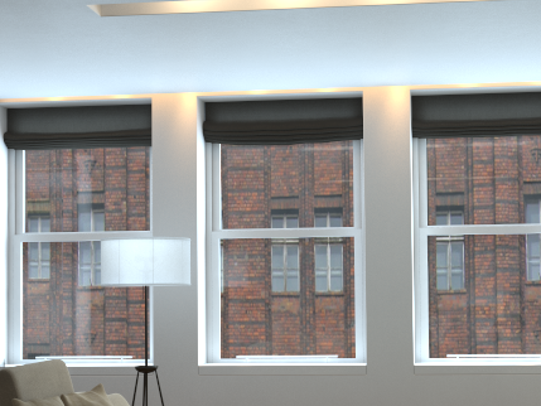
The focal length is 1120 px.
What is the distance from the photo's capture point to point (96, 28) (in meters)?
7.25

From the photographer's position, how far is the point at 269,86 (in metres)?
9.29

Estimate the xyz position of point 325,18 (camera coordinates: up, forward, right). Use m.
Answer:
(1.15, 6.99, 0.35)

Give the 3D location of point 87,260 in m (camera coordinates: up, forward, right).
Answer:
(-0.52, 10.16, -1.65)

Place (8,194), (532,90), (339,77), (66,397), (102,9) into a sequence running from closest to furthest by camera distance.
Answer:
(66,397)
(102,9)
(339,77)
(532,90)
(8,194)

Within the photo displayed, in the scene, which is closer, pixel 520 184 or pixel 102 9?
pixel 102 9

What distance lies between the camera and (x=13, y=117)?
10.3 metres

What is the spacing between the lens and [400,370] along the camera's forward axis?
929 cm

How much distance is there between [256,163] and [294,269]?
39.7 inches

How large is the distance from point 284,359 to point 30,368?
434 centimetres

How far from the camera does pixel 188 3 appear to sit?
6865mm

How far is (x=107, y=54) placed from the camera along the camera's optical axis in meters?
8.05

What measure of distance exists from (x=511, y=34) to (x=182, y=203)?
347 cm

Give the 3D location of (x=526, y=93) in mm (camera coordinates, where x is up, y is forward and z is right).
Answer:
(939, 9580, 2206)

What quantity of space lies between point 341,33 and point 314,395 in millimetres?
3391

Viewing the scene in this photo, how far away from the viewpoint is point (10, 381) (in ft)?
17.8

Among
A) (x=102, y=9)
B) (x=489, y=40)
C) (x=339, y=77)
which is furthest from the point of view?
(x=339, y=77)

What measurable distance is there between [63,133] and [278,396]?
3068 millimetres

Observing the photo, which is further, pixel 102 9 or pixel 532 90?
pixel 532 90

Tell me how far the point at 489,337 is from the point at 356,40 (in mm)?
3225

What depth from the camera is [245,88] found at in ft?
30.8

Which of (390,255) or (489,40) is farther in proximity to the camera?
(390,255)

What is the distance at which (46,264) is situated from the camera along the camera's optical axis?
10.2 meters
